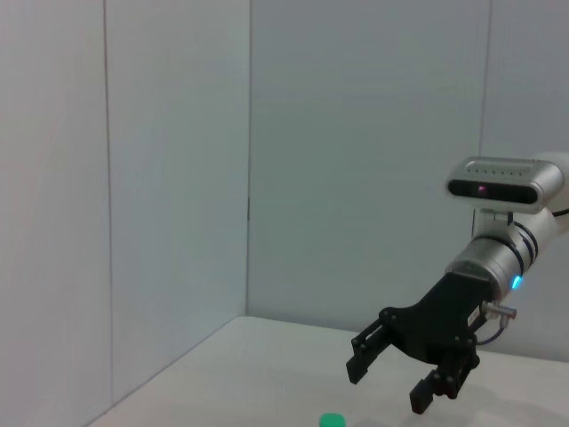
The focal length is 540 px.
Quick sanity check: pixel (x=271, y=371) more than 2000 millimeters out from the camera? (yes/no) no
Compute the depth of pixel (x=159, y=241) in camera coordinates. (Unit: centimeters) I'd say 72.2 centimeters.
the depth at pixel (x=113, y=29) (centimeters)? Estimated at 59.8 centimeters.
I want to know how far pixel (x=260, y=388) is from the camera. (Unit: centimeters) 73.0 centimeters or so.
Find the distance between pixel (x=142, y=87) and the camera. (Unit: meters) The depth is 0.657 meters.
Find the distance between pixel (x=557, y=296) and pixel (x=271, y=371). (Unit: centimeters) Approximately 46.4 centimeters.
